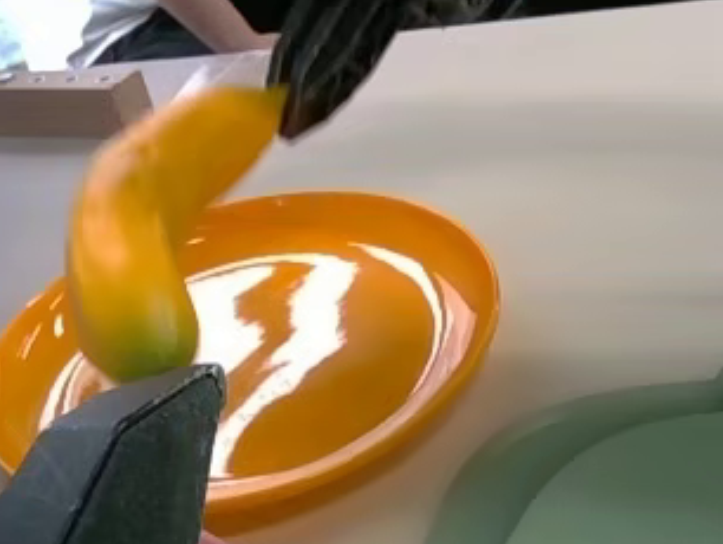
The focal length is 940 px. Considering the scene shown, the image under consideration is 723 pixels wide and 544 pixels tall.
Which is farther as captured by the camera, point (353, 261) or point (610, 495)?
point (353, 261)

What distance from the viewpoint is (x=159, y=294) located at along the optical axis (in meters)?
0.26

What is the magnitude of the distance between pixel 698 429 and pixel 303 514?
0.418 feet

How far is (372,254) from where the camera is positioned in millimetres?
418

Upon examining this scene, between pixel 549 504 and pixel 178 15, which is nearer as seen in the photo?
pixel 549 504

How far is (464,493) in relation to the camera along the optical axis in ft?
0.93

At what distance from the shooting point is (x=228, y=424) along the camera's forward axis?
0.34 m

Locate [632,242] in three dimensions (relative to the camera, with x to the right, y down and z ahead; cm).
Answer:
(11.6, -1.3, 39.5)

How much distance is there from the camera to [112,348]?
25.6cm

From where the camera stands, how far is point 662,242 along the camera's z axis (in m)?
0.39

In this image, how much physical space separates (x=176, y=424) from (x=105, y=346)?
0.578 feet

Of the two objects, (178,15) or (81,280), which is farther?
(178,15)

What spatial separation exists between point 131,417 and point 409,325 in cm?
28.9

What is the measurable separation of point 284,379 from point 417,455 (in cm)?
7.3

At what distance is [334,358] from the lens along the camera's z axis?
1.186ft

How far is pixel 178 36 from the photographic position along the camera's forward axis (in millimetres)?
1259

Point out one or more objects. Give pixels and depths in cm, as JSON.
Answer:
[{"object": "yellow banana", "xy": [147, 232], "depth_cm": 28.6}]

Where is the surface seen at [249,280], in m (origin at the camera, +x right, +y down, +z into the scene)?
(-0.049, 0.005, 0.426)
